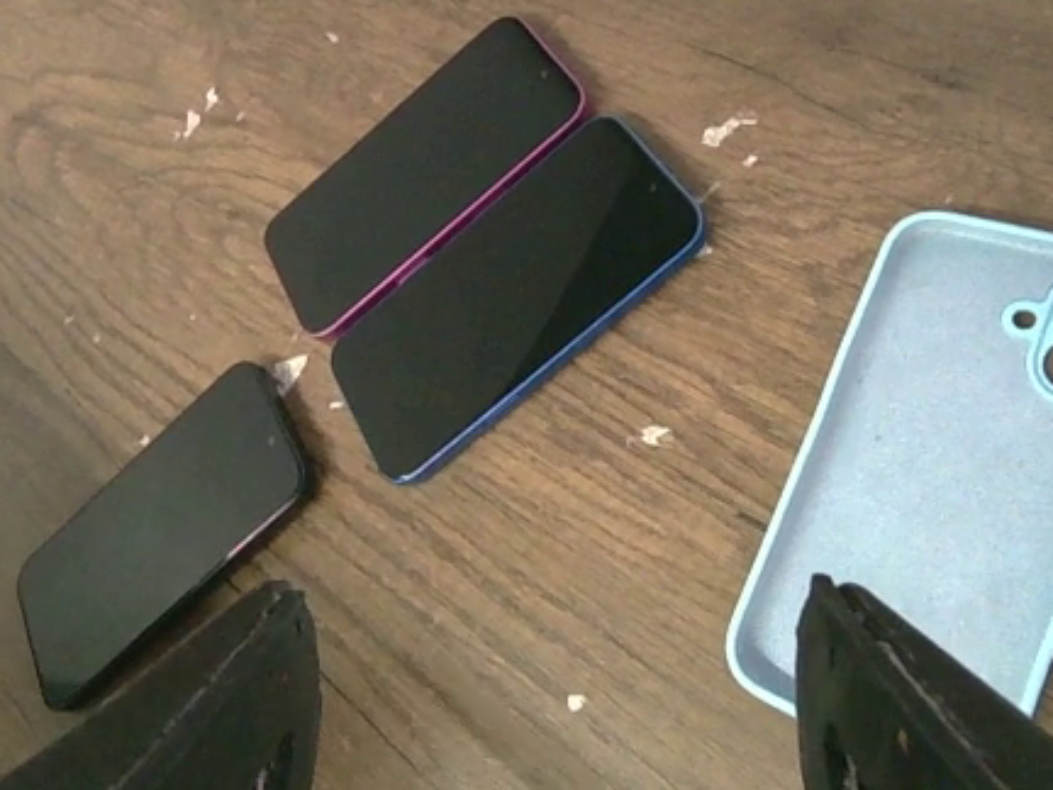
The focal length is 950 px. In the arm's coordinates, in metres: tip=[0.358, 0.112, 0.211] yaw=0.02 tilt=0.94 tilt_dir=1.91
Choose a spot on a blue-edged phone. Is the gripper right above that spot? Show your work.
Blue-edged phone: at (600, 223)
Where the gripper would land: (840, 707)
Error right in the image ≈ -0.062 m
Error up in the image ≈ 0.159 m
Image right, in the arm's axes = (cos(yaw), sin(yaw)) = (cos(0.02), sin(0.02)) = (1.000, 0.020)
Image up, in the arm's axes = (-sin(yaw), cos(yaw)) = (-0.020, 1.000)
Move = error right * image right + error up * image up = -0.062 * (1.000, 0.020) + 0.159 * (-0.020, 1.000) = (-0.065, 0.158) m
New position = tip + move = (0.358, 0.112) + (-0.065, 0.158) = (0.293, 0.270) m
Length of the move = sqrt((-0.065)^2 + 0.158^2) = 0.171 m
Lined up (within 0.02 m)? 0.171 >= 0.02, so no
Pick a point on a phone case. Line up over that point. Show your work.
Phone case: at (951, 474)
Where the gripper would land: (840, 707)
Error right in the image ≈ 0.038 m
Error up in the image ≈ 0.060 m
Image right, in the arm's axes = (cos(yaw), sin(yaw)) = (cos(0.02), sin(0.02)) = (1.000, 0.020)
Image up, in the arm's axes = (-sin(yaw), cos(yaw)) = (-0.020, 1.000)
Move = error right * image right + error up * image up = 0.038 * (1.000, 0.020) + 0.060 * (-0.020, 1.000) = (0.037, 0.061) m
New position = tip + move = (0.358, 0.112) + (0.037, 0.061) = (0.395, 0.173) m
Length of the move = sqrt(0.037^2 + 0.061^2) = 0.071 m
Lined up already (within 0.02 m)? 0.071 >= 0.02, so no
